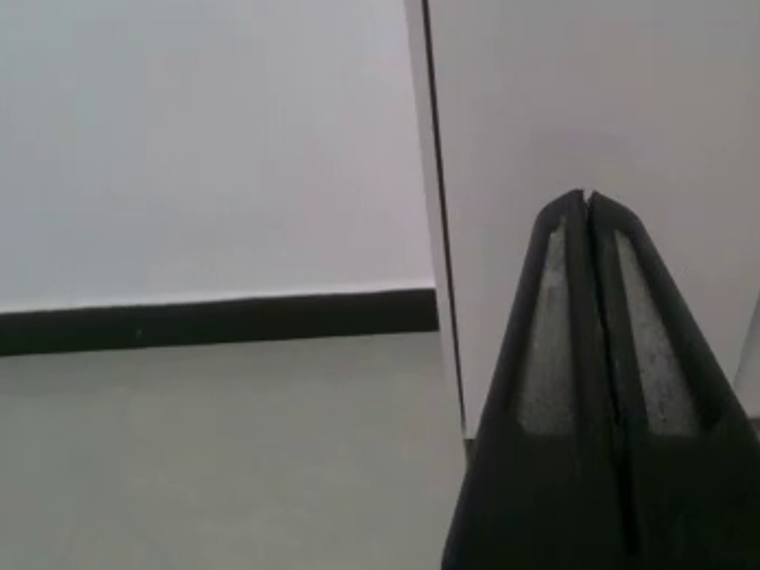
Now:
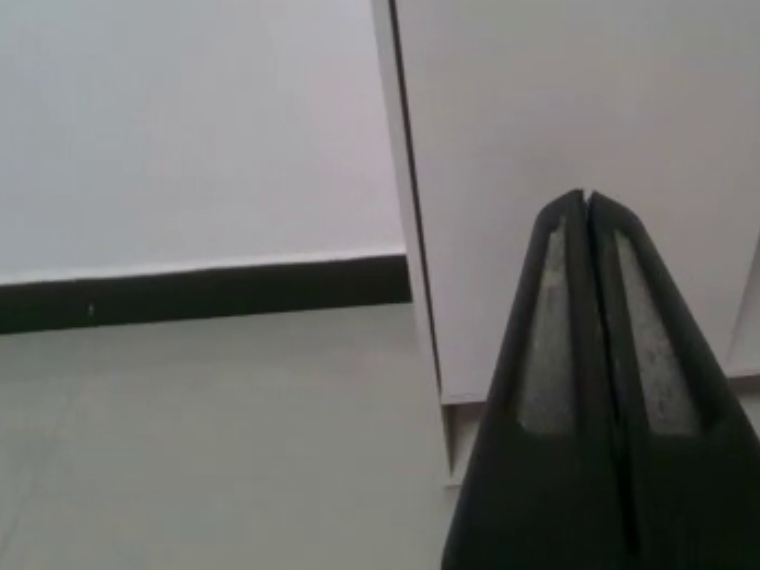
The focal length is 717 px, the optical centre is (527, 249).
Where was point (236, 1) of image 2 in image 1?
[287, 63]
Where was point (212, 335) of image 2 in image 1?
[252, 359]
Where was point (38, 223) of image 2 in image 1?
[96, 255]
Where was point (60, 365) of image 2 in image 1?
[112, 384]
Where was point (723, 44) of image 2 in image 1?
[727, 141]
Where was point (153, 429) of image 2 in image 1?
[198, 447]
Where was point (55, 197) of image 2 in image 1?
[114, 232]
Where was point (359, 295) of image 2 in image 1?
[387, 325]
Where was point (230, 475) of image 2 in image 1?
[268, 492]
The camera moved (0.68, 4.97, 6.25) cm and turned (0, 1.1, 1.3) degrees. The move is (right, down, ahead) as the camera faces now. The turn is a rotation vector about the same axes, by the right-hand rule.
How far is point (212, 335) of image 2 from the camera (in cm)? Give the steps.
Same point in image 1: (252, 359)
Lens distortion: small
Corrected for the turn = (252, 359) rotated by (0, -1.1, -1.3) degrees = (239, 366)
Disparity in y = 366 − 335 = 31 px
Pixels from centre = 366 − 249 = 117 px
Depth = (focal length × move down − pixels from centre × move ahead) / disparity = (717 × 4.97 − 117 × 6.25) / 31 = (3563.49 − 731.25) / 31 = 2832.24 / 31 = 91.4 cm
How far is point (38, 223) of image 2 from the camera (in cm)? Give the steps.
Same point in image 1: (96, 255)
Lens distortion: small
Corrected for the turn = (96, 255) rotated by (0, -1.1, -1.3) degrees = (77, 265)
Disparity in y = 265 − 223 = 42 px
Pixels from centre = 265 − 249 = 16 px
Depth = (focal length × move down − pixels from centre × move ahead) / disparity = (717 × 4.97 − 16 × 6.25) / 42 = (3563.49 − 100) / 42 = 3463.49 / 42 = 82.5 cm
